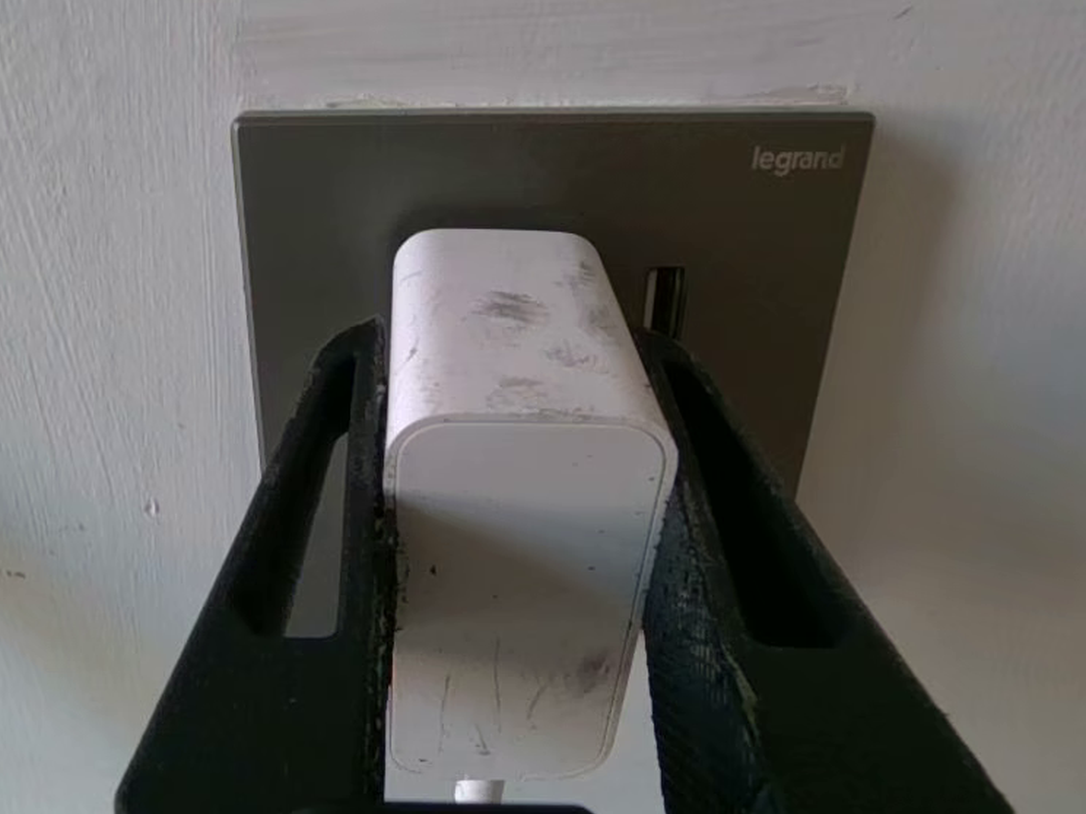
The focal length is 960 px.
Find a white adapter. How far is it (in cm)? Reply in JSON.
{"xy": [533, 460], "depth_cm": 9.7}
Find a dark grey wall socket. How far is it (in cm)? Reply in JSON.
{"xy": [708, 197], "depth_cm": 13.9}
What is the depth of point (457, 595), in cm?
10.6
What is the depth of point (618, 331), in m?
0.112
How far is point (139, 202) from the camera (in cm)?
14.5
